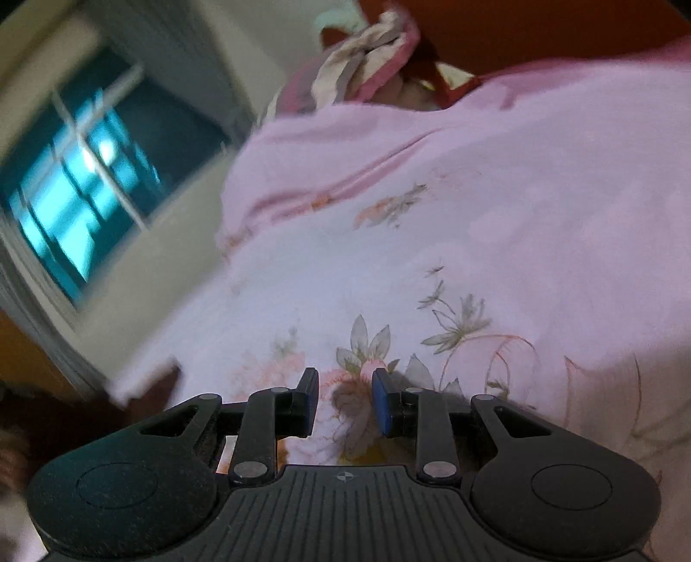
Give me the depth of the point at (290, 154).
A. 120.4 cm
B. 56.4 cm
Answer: B
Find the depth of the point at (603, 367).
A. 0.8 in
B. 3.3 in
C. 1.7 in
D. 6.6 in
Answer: B
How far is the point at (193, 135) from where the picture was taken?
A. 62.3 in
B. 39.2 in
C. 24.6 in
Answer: A
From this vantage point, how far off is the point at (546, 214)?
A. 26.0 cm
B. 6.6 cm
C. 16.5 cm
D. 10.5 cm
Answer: C
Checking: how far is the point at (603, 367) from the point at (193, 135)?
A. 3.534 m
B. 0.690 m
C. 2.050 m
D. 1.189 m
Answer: C
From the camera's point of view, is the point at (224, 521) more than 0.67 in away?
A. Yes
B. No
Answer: A
